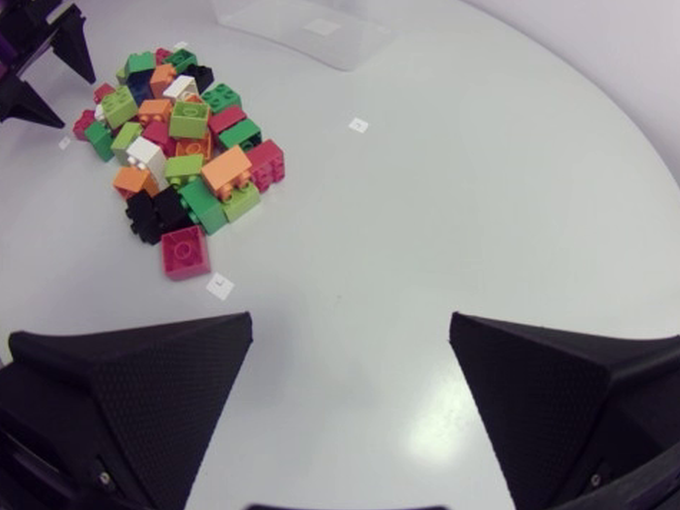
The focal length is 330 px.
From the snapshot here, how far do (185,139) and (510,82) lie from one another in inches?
16.39

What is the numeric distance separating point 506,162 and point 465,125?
0.197ft

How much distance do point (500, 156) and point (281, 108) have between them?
0.235m

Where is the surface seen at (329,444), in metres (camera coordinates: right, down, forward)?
(-0.008, 0.133, 0.200)

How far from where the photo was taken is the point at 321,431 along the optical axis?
203mm

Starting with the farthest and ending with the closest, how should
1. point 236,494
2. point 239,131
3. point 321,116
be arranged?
point 321,116 > point 239,131 > point 236,494

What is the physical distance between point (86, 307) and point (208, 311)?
0.386 ft

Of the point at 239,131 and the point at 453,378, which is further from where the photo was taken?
the point at 239,131

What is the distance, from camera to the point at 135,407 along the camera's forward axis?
4.7cm

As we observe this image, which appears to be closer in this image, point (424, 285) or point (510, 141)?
point (424, 285)

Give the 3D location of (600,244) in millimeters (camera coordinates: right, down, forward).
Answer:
(295, -8, 283)

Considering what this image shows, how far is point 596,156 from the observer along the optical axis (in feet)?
1.103

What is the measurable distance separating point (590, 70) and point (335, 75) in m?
0.531

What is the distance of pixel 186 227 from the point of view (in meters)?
0.226

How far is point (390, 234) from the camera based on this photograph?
0.261 metres

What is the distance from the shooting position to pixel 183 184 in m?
0.236

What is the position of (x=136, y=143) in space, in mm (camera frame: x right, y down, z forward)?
(-180, -94, 234)

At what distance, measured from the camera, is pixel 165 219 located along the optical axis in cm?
21.3

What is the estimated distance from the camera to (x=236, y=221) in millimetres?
252

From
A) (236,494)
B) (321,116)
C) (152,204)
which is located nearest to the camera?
(236,494)

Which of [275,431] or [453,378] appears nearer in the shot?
[275,431]

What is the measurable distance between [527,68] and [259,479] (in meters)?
0.610

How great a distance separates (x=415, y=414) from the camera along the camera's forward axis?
0.697ft
